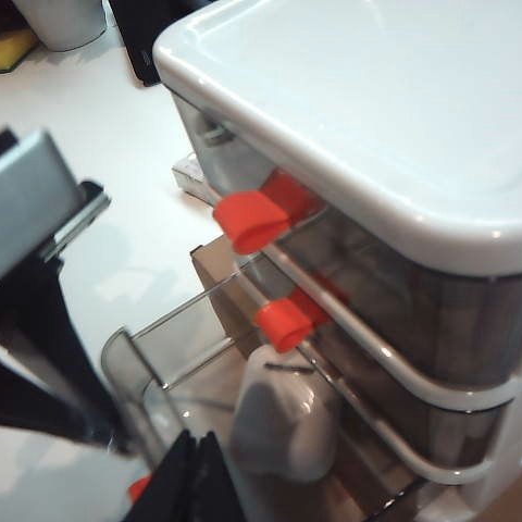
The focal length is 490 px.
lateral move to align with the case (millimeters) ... right 24
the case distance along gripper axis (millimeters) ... 75
